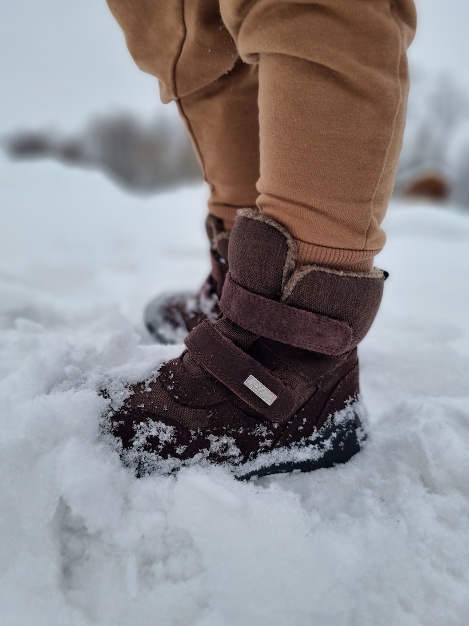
gripper aperture needed for the boot's velcro strap at (283, 321)? About 2.3 centimetres.
How long is the boot's velcro strap at (283, 321) please? About 8.8 centimetres.
Give me a length estimate for the brown winter boot at (259, 367). About 20.8 centimetres.
What's the distance between the elastic ankle cuff at (335, 257) and the brown winter boot at (259, 367)? About 8.7 centimetres.
How far are the boot's velcro strap at (283, 321) and the black rubber sole at (311, 451) from each other? About 9.8 centimetres.
